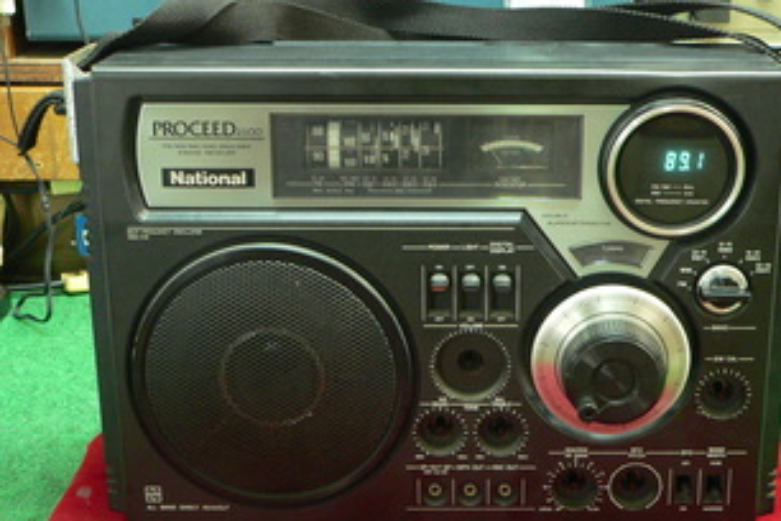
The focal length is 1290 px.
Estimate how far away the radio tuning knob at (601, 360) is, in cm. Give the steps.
Edges: (529, 360), (692, 360)
True size: about 8.1 cm
Size in pixels = 692 - 529 = 163 px
Distance = focal length * true size / size in pixels = 1290 * 8.1 / 163 = 64.1 cm
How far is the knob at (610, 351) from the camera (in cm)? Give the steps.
Edges: (529, 360), (691, 360)
True size: about 8.1 cm
Size in pixels = 691 - 529 = 162 px
Distance = focal length * true size / size in pixels = 1290 * 8.1 / 162 = 64.5 cm
